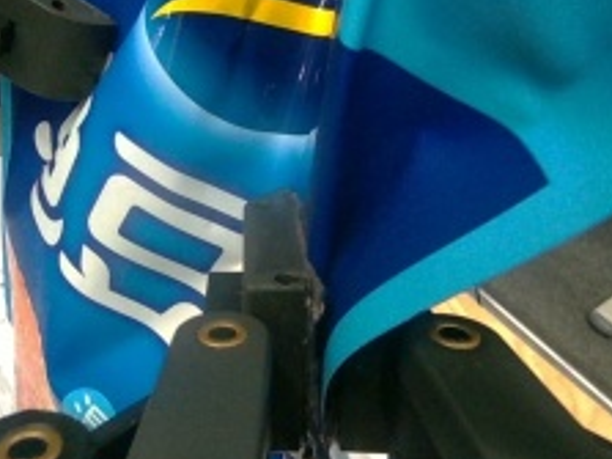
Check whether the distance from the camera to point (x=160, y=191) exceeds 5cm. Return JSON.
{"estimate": true}
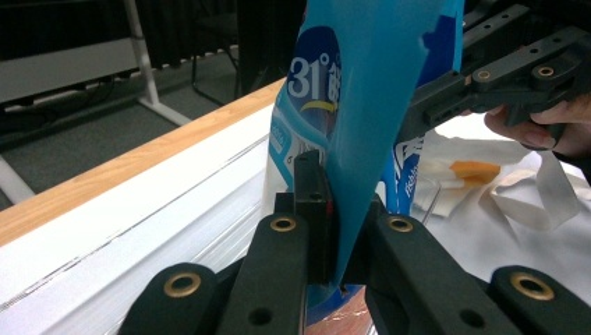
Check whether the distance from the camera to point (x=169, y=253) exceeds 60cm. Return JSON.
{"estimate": false}
